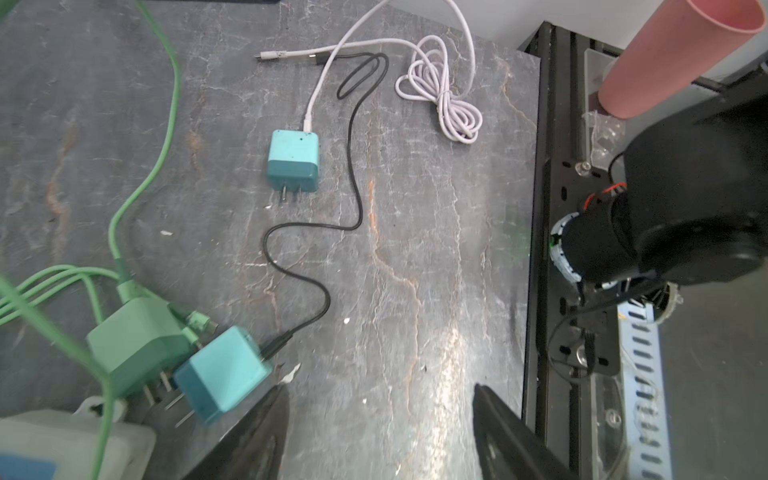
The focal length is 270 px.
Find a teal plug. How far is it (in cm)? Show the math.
Pixel: (293, 160)
Edge pixels: (268, 159), (319, 163)
Size in pixels = √((319 − 268)² + (163 − 159)²) = 51 px
Real size ≈ 4.2 cm
Depth = focal length × real size ÷ size in pixels = 270 × 4.2 ÷ 51 = 22.2 cm
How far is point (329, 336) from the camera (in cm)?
21.6
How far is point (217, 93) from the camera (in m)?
0.269
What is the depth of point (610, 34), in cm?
36.3
